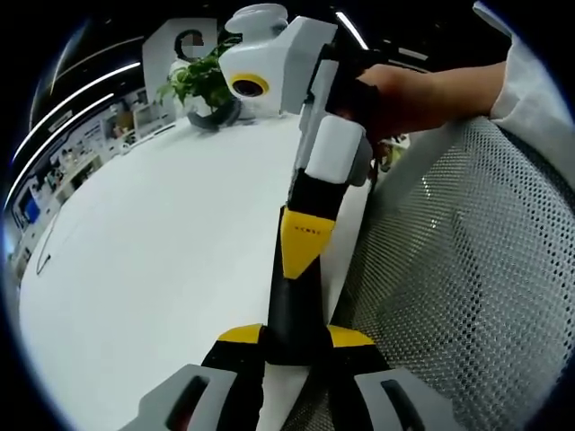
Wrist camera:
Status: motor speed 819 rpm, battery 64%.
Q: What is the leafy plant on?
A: The leafy plant is on the white table.
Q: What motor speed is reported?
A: 819 rpm
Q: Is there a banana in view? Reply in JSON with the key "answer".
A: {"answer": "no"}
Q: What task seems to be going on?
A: A person seems to be bringing a white, black and yellow device to the gripper at the table's edge.
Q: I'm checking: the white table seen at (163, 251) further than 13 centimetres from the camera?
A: yes
